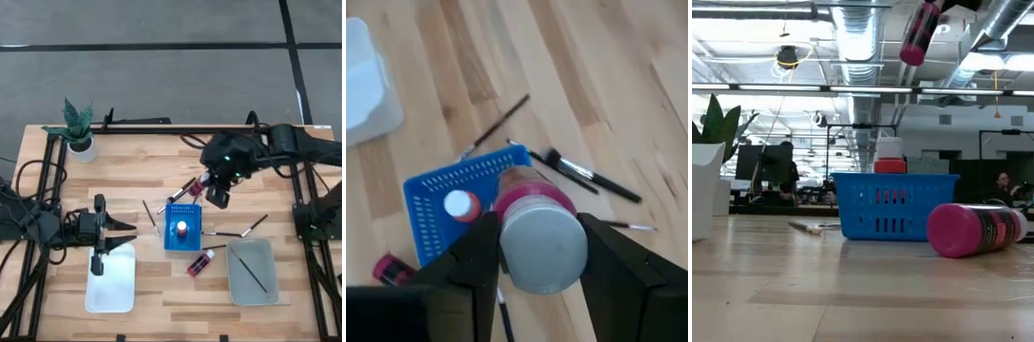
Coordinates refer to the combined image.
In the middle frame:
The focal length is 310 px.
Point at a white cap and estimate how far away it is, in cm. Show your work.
Location: (457, 203)
Endpoints: (444, 203), (472, 203)
Apparent size = 472 − 444 = 28 px
Real size ≈ 2.8 cm
Depth = focal length × real size ÷ apparent size = 310 × 2.8 ÷ 28 = 31.0 cm
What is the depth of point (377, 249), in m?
0.413
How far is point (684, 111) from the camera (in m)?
0.419
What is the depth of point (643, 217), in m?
0.394
